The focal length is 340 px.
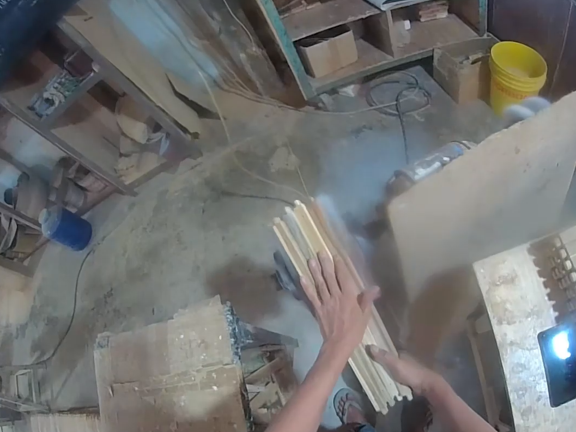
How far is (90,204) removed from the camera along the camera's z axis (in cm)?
240.4

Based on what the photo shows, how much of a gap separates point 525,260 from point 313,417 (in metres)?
0.531

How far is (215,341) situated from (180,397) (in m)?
0.199

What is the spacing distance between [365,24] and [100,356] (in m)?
2.097

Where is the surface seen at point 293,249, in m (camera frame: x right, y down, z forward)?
(0.011, 0.063, 0.639)

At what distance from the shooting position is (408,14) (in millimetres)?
1807

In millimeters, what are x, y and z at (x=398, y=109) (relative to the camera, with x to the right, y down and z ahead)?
(665, -653, 1886)

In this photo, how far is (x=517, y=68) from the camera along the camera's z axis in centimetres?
140.6

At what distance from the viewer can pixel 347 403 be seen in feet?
4.114

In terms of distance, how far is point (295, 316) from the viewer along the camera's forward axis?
1.575 meters

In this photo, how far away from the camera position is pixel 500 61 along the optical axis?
55.18 inches

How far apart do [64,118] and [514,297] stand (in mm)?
2280

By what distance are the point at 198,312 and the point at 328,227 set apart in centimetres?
46.5

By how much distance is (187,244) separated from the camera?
6.444 feet

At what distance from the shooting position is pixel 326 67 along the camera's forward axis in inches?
70.99

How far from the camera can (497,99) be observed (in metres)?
1.510

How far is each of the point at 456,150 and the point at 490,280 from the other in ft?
0.943

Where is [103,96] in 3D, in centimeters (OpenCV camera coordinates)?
(-123.0, -83.9, 191.7)
